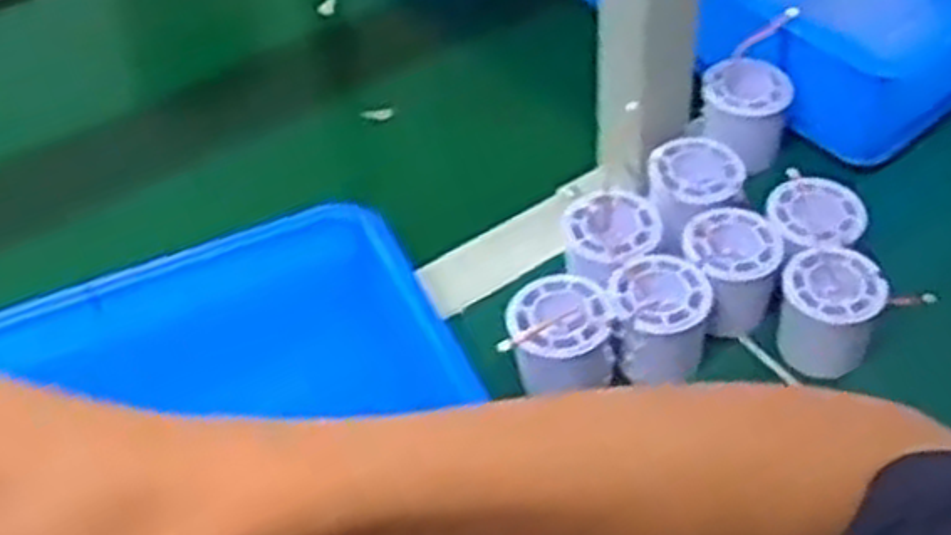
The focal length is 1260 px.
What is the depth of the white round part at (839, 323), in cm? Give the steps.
Edges: (832, 247), (832, 382)
Actual size ≈ 7.8 cm
Size in pixels = 382 − 247 = 135 px
Depth = focal length × actual size / size in pixels = 1260 × 7.8 / 135 = 72.8 cm
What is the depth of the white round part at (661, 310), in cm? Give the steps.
Edges: (661, 252), (661, 385)
Actual size ≈ 7.5 cm
Size in pixels = 385 − 252 = 133 px
Depth = focal length × actual size / size in pixels = 1260 × 7.5 / 133 = 71.1 cm
